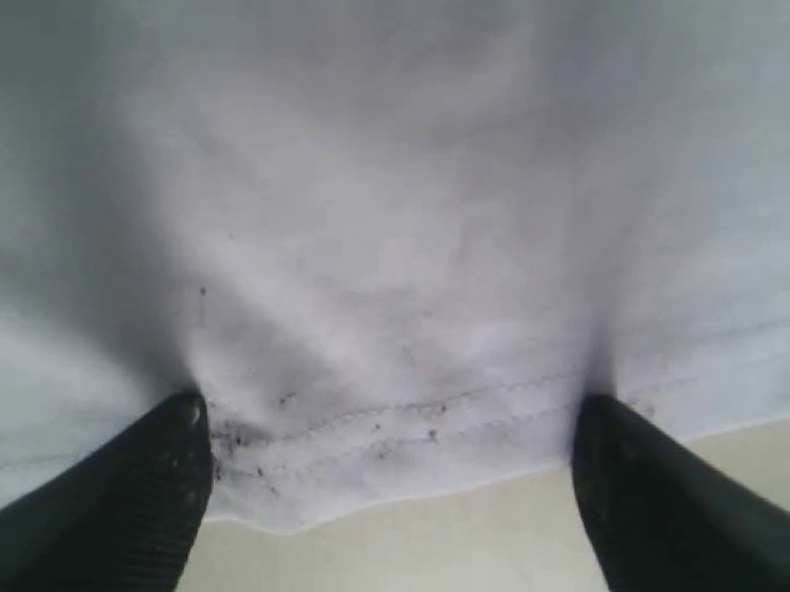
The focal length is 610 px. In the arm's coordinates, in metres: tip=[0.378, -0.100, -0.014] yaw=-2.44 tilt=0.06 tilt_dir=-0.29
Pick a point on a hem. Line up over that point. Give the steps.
Hem: pixel (414, 424)
Going straight down, the gripper lands at: (390, 432)
Offset right in the picture ~ 0.004 m
Offset up in the picture ~ 0.002 m
Picture right, in the arm's axes = (cos(yaw), sin(yaw)) = (cos(-2.44), sin(-2.44)) = (-0.764, -0.645)
Picture up, in the arm's axes = (-sin(yaw), cos(yaw)) = (0.645, -0.764)
Move = offset right * picture right + offset up * picture up = 0.004 * (-0.764, -0.645) + 0.002 * (0.645, -0.764) = (-0.002, -0.004) m
New position = tip + move = (0.378, -0.100) + (-0.002, -0.004) = (0.376, -0.104) m
Distance to move = sqrt((-0.002)**2 + (-0.004)**2) = 0.004 m
Lined up before moving (within 0.02 m)? 0.004 < 0.02, so yes
